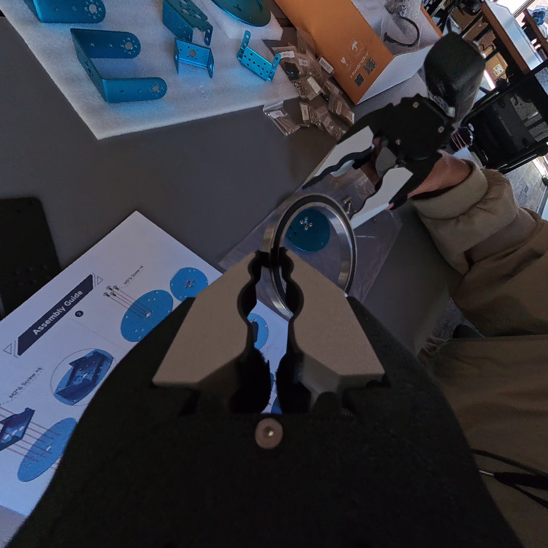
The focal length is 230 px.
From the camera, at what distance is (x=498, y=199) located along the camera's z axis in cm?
34.6

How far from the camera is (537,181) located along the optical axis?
11.706 feet

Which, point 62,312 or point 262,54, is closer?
point 62,312

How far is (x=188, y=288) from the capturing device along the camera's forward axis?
0.228 meters

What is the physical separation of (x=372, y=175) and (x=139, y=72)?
1.040ft

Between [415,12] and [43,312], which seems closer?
[43,312]

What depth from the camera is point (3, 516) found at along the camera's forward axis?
141mm

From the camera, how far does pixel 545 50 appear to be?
2.364 meters

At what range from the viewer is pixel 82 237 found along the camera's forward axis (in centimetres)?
20.2

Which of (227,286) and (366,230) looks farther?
(366,230)

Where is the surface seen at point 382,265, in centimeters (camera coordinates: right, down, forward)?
(17.0, -1.4, 36.1)

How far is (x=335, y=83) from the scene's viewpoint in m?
0.441

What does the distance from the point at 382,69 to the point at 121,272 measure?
1.655 ft

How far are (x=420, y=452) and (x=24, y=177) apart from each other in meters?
0.308

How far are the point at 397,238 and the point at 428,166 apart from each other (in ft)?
0.504

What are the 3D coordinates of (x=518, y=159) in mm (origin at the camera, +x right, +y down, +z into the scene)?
(1865, -872, 1754)

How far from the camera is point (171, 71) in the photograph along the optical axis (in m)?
0.283
